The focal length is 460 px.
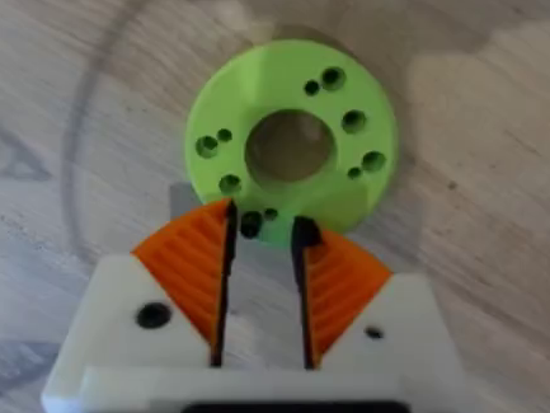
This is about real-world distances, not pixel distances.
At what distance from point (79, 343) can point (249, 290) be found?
118 millimetres

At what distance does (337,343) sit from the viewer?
137mm

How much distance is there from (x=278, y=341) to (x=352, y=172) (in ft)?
0.34

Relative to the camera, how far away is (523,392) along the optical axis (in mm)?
264

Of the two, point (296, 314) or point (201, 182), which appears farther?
point (296, 314)

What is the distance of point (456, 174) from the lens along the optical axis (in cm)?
21.5

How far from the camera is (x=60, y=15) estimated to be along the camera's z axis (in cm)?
18.8

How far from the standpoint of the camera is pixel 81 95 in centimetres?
20.1

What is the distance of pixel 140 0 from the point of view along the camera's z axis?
0.609 ft

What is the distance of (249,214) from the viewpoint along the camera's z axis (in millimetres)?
200

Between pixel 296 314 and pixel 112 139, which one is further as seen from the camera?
pixel 296 314

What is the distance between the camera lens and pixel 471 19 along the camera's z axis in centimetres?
18.9

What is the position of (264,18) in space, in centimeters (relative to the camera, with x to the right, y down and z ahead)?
(-0.4, -7.7, 18.9)

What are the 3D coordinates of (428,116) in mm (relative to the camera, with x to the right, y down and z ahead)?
(67, -39, 204)

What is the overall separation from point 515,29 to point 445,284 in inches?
4.74

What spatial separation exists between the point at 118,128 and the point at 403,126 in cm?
12.7

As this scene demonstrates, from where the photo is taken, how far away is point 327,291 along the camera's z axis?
0.17m

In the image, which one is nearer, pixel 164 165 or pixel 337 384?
pixel 337 384

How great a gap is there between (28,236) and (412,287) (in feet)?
0.60

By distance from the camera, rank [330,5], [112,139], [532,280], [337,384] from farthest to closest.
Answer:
[532,280], [112,139], [330,5], [337,384]

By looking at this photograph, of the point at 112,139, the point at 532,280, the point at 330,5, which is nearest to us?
the point at 330,5

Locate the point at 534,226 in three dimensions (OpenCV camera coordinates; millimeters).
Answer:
(122, 10, 225)

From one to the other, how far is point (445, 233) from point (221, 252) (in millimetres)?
115
